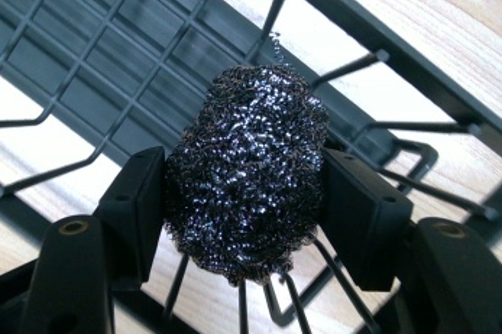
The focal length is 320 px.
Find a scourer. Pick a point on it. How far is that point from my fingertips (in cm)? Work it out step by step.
Where the fingertips would meet: at (239, 178), depth ≈ 11.2 cm
Scourer: at (249, 171), depth ≈ 7.2 cm
Forward = object depth − fingertip depth = 7.2 − 11.2 = -4.0 cm
Right of the fingertips ≈ -0.1 cm
Down from the fingertips ≈ -0.4 cm
Total distance = √(forward² + right² + down²) = √((-4.0)² + (-0.1)² + (-0.4)²) = 4.0 cm
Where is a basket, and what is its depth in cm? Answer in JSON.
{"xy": [90, 67], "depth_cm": 14.7}
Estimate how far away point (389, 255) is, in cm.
7.2
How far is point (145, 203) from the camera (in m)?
0.074
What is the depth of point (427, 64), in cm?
6.5
